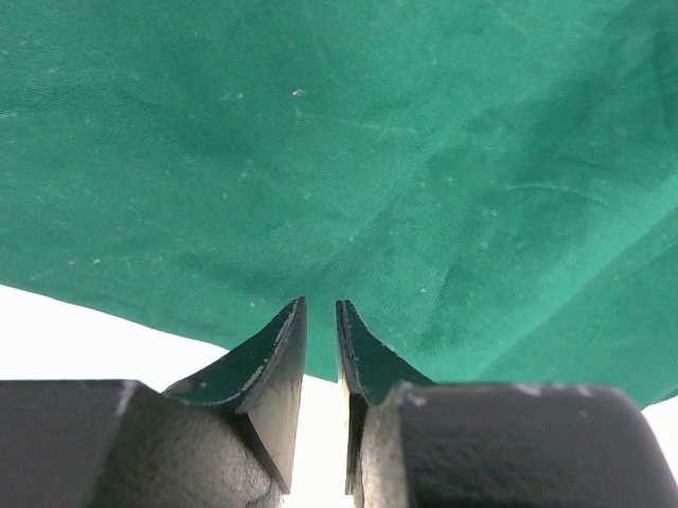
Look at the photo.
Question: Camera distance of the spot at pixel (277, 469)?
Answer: 8.3 centimetres.

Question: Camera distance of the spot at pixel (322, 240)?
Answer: 21.5 centimetres.

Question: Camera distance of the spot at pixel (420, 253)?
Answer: 21.9 centimetres.

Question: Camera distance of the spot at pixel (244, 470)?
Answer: 6.1 centimetres.

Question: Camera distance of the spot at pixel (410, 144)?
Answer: 19.8 centimetres.

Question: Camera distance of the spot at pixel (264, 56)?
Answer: 15.9 centimetres.

